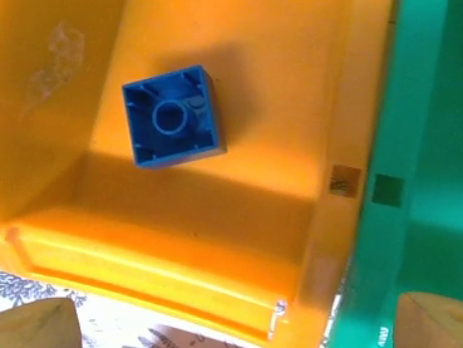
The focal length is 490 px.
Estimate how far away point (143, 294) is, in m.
0.17
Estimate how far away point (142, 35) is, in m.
0.21
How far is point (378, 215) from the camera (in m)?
0.11
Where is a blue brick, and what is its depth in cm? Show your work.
Position in the image: (172, 116)
Edges: (164, 74), (181, 162)
Size in pixels = √((181 − 164)² + (162 − 74)²) = 90 px
True size ≈ 3.3 cm
Depth = focal length × true size / size in pixels = 490 × 3.3 / 90 = 18.0 cm
